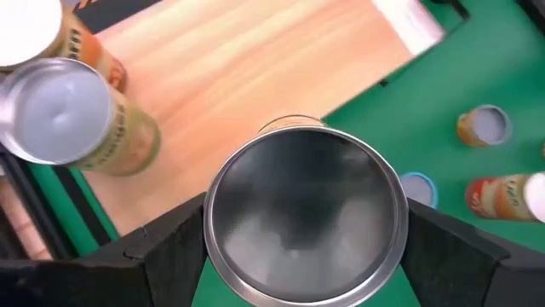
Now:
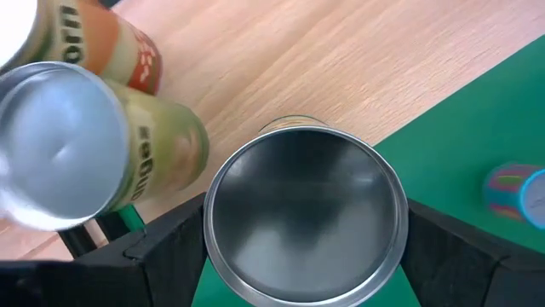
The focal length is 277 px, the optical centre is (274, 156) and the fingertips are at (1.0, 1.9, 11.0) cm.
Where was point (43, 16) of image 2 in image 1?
[62, 31]
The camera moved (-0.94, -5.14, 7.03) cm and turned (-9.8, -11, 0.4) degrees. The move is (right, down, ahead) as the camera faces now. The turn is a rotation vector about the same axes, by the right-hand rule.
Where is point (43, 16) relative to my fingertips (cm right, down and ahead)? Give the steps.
In image 1: (62, 31)
Lens distortion: small
Without the rotation = (62, 31) rotated by (9.8, 11, -0.4) degrees = (121, -10)
Disparity in x = 121 − 43 = 78 px
Pixels from centre = 121 − 274 = -153 px
Depth = (focal length × move right − pixels from centre × move ahead) ÷ disparity = (277 × (-0.94) − (-153) × 7.03) ÷ 78 = (-260.38 − (-1075.59)) ÷ 78 = 815.21 ÷ 78 = 10.5 cm
Right of the camera = (x − centre x) × depth ÷ focal length = (43 − 274) × 10.5 ÷ 277 = -8.8 cm
Down from the camera = (y − centre y) × depth ÷ focal length = (16 − 156) × 10.5 ÷ 277 = -5.3 cm
From the fingertips = (right, down, depth) − fingertips = (-8.8, -5.3, 10.5) − (1.0, 1.9, 11.0) = (-9.8, -7.2, -0.5) cm
Would the fingertips close on that exact spot? no
